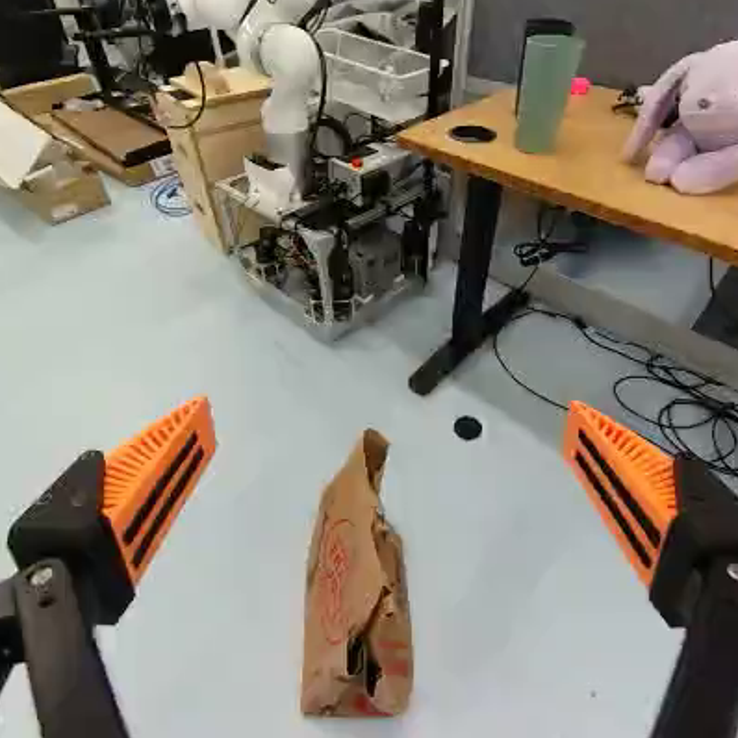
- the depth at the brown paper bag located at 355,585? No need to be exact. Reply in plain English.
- The brown paper bag located at 355,585 has a depth from the camera of 64 cm.
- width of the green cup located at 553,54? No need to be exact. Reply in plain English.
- In reality, the green cup located at 553,54 is 8 cm wide.
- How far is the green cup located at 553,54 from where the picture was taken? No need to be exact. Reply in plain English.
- The green cup located at 553,54 appears at a camera distance of 67 cm.
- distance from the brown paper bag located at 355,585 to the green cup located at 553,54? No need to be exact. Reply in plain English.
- From the brown paper bag located at 355,585 to the green cup located at 553,54 it is 84 cm.
